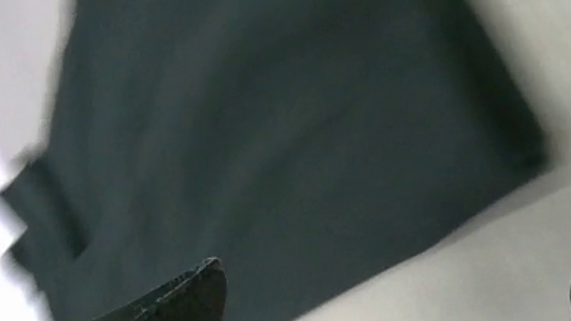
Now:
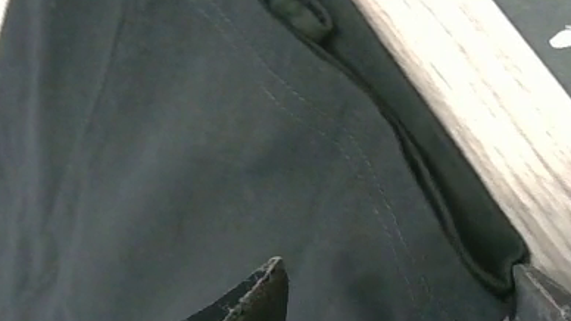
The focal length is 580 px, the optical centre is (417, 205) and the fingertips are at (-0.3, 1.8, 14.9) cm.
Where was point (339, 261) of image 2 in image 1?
[379, 122]
